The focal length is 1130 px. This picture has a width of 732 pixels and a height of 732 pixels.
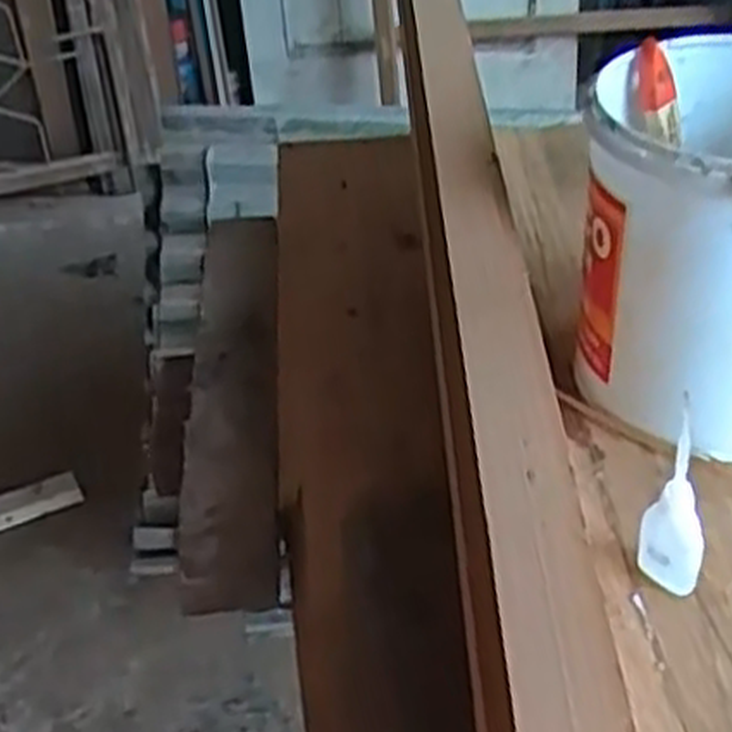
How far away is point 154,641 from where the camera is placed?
181.8 centimetres

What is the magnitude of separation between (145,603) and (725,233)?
1462 millimetres

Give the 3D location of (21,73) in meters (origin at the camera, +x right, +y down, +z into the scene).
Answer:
(-0.695, -0.593, 2.387)

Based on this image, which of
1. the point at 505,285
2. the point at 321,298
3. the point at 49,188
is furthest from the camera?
the point at 49,188

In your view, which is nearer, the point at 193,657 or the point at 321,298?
the point at 321,298

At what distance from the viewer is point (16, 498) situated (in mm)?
1953

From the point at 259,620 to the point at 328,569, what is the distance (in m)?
0.878

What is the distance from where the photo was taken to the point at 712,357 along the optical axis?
62.9cm

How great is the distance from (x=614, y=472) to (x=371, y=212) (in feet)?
1.084

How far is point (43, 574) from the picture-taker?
1.855 meters

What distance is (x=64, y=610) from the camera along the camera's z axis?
187.2 cm

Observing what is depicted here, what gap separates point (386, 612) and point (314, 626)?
39mm

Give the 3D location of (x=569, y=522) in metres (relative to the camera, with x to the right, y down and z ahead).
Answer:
(0.082, 0.063, 0.450)

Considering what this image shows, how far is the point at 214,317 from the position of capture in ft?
2.660

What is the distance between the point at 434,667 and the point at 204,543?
0.511 ft

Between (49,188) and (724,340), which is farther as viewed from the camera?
(49,188)

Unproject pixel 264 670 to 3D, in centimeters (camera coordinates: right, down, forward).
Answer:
(-14.6, 43.8, 162.5)

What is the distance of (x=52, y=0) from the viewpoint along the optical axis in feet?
8.744

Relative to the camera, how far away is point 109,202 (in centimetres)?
281.3

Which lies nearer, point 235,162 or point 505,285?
point 505,285

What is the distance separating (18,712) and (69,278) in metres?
1.140

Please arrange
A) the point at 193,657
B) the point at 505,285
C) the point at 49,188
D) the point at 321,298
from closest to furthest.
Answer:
the point at 505,285 → the point at 321,298 → the point at 193,657 → the point at 49,188

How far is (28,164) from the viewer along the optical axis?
8.581 ft
